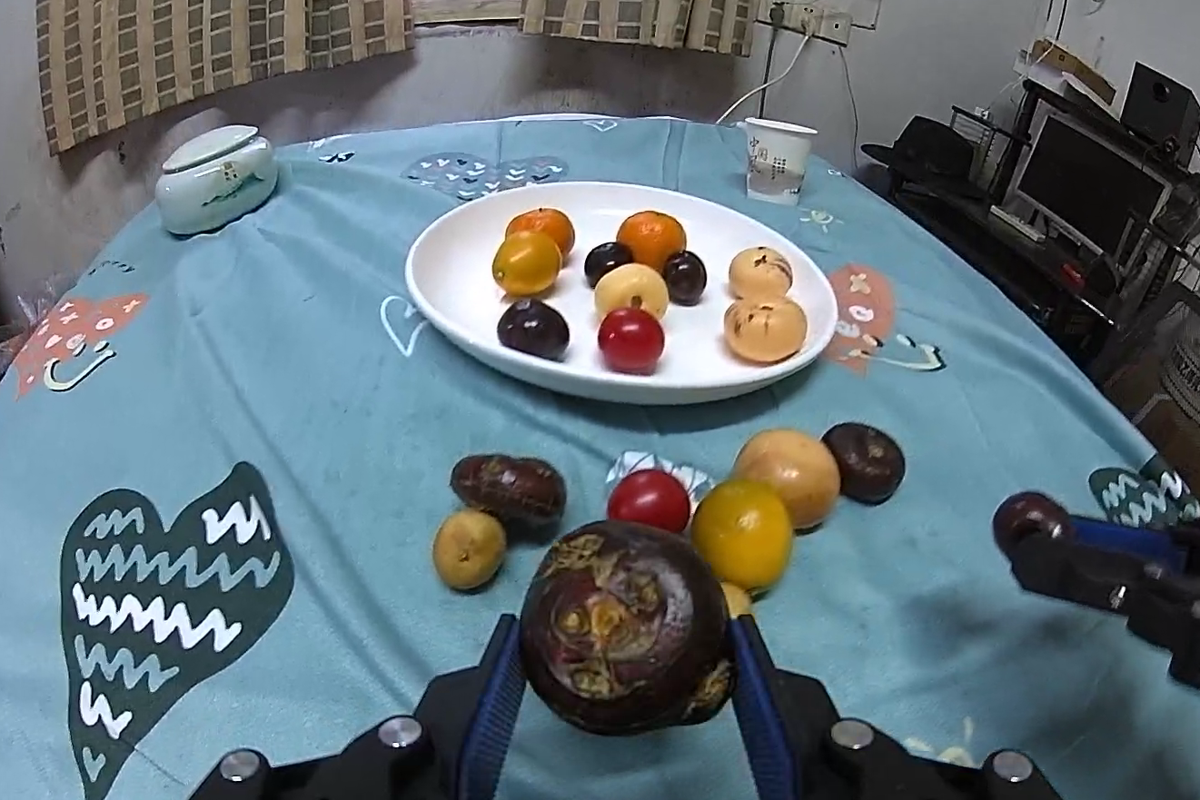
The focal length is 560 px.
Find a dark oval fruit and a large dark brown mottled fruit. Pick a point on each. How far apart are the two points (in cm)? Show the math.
Dark oval fruit: pixel (509, 490), depth ≈ 19.1 cm
Large dark brown mottled fruit: pixel (625, 627), depth ≈ 10.5 cm
Offset in the image plane ≈ 4.7 cm
Depth offset = 19.1 - 10.5 = 8.6 cm
Total distance = sqrt(offset in the image plane^2 + depth offset^2) = sqrt(4.7^2 + 8.6^2) = 9.8 cm
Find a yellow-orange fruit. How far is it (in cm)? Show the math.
Pixel: (743, 533)
Edge pixels: (694, 516), (792, 549)
Size in the image = sqrt((792 - 694)^2 + (549 - 516)^2) = 103 px
True size ≈ 3.8 cm
Distance = focal length * true size / size in the image = 560 * 3.8 / 103 = 20.7 cm
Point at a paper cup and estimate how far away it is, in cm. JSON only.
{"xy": [779, 159], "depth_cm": 45.3}
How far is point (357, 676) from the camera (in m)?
0.166
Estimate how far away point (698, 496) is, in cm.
23.3
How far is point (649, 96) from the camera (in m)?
1.017
